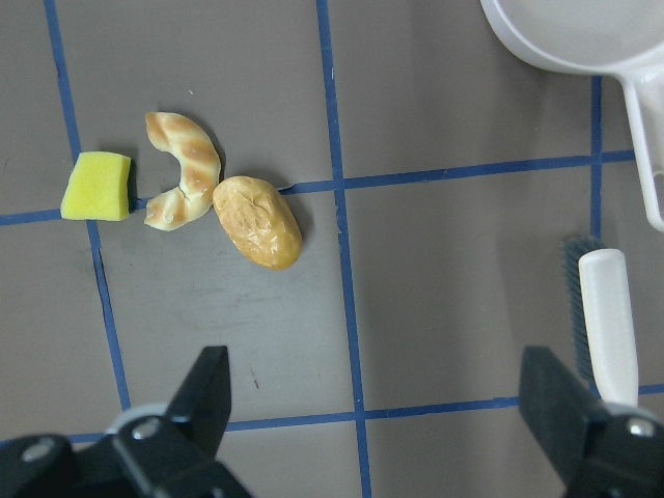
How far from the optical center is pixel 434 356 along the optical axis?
1.535 feet

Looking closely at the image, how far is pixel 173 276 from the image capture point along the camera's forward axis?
46.4 cm

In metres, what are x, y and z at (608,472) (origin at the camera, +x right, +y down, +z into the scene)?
(0.051, 0.042, 0.090)

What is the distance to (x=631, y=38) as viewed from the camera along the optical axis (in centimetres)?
43.8

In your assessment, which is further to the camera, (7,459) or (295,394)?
(295,394)

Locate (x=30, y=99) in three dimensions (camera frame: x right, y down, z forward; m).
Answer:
(-0.286, -0.139, 0.446)

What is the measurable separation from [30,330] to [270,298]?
0.238m

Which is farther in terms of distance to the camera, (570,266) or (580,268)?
(570,266)

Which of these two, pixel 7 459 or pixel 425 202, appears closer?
pixel 7 459

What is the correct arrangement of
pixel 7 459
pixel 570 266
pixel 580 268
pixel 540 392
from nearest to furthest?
1. pixel 7 459
2. pixel 540 392
3. pixel 580 268
4. pixel 570 266

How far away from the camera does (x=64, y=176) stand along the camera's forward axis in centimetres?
45.4

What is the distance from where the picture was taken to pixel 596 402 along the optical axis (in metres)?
0.108

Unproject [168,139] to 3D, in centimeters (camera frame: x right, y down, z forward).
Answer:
(-15.0, -9.7, 43.0)

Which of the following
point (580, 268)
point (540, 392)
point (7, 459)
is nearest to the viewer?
point (7, 459)

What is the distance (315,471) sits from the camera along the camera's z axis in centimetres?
48.0

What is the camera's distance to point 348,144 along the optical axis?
0.448m

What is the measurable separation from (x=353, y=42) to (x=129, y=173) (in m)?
0.242

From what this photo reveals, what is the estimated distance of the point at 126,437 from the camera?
0.311 ft

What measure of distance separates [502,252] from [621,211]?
11.9 centimetres

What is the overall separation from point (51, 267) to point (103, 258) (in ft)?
0.169

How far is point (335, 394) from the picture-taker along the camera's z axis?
47.3 centimetres

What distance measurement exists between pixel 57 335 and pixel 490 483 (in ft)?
1.484
